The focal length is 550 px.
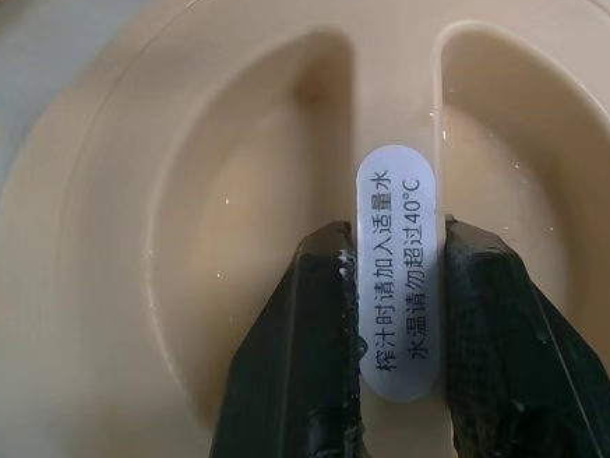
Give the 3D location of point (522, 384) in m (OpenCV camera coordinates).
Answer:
(0.024, 0.017, 0.061)

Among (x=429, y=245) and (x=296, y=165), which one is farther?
(x=296, y=165)

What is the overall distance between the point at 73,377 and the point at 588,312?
9.4 cm

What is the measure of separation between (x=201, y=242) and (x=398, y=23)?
5.7 cm

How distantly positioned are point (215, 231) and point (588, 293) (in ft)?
0.245

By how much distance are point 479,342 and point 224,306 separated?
5.5 cm

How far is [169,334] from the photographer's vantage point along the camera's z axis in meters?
0.097

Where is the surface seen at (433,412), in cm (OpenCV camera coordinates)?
(2.0, 2.8, 8.5)

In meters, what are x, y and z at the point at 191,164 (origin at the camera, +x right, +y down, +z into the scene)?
(-0.021, -0.013, 0.106)

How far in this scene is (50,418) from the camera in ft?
0.317

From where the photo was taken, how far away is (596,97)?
9.9 cm

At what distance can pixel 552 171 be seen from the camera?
110 mm

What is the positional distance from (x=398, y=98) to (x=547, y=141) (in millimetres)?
35

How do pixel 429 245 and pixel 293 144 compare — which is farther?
pixel 293 144

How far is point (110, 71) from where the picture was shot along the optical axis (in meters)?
0.107

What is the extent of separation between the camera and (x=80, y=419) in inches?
3.74

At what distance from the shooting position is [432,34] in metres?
0.100

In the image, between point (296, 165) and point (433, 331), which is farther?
point (296, 165)

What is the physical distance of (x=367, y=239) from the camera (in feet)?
0.292

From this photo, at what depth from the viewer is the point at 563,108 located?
0.103 meters
